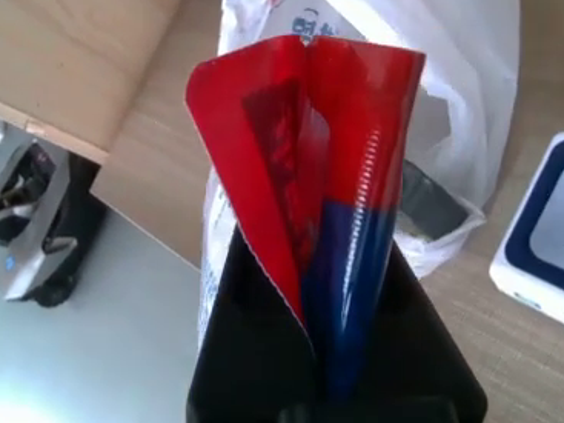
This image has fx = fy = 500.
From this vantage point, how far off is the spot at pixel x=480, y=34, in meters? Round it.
Around 0.38 meters.
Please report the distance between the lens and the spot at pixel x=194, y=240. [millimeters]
Roughly 575 millimeters.
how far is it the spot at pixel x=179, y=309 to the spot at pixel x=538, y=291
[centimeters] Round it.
Approximately 136 centimeters.
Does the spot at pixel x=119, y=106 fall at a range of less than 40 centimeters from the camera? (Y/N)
N
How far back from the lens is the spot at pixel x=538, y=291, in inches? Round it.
I'd say 13 inches.
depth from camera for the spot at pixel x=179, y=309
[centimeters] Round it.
It's roughly 157 centimeters from the lens.
